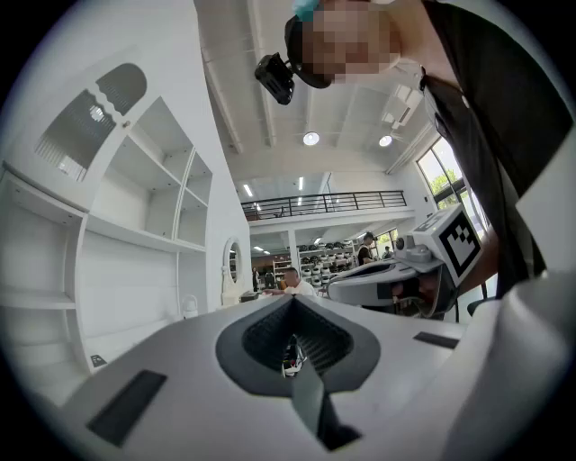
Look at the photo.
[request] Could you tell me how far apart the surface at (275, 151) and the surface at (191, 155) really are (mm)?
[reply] About 4985 mm
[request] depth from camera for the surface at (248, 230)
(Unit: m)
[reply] About 2.868 m
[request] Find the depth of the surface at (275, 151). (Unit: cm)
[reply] About 486.2 cm
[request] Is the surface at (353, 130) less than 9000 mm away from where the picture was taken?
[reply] Yep
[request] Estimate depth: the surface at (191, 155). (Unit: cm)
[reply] About 66.8 cm
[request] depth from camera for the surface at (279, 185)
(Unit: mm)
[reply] About 5373 mm
